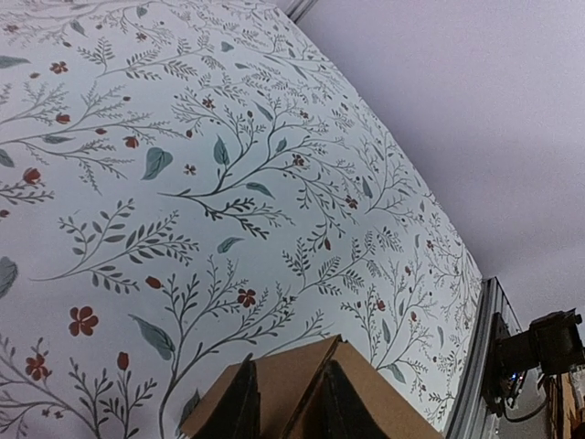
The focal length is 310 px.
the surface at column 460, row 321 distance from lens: 36.7 centimetres
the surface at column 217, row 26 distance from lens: 36.8 centimetres
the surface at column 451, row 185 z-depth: 55.8 centimetres
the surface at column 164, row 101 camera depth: 24.2 centimetres
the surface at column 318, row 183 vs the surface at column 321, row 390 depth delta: 22.9 centimetres
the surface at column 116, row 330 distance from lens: 13.9 centimetres
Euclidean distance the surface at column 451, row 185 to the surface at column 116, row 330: 59.8 centimetres
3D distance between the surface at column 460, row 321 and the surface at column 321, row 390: 36.9 centimetres
